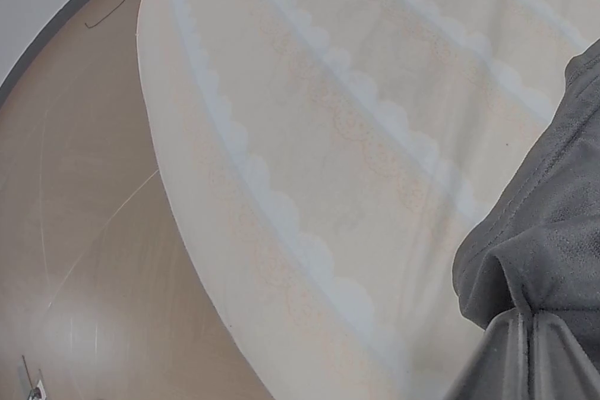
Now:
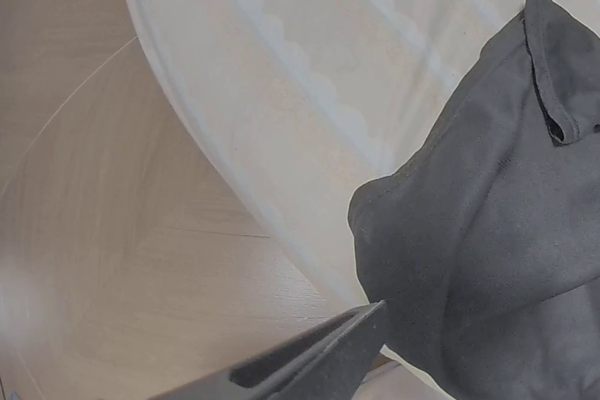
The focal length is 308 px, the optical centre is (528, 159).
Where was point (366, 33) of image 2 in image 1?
[369, 169]
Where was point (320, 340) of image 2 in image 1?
on the gripper
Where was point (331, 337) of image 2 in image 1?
on the gripper
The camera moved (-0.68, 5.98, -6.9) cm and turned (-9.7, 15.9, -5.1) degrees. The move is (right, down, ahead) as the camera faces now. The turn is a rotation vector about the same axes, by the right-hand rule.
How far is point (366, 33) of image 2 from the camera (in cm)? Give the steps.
Match in image 1: (369, 169)
Lens distortion: too large to triangulate
Depth by eye ≈ 18.7 cm
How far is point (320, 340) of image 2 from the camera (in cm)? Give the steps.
Match in image 1: it moves with the camera, so can't triangulate
Depth by eye ≈ 6.2 cm
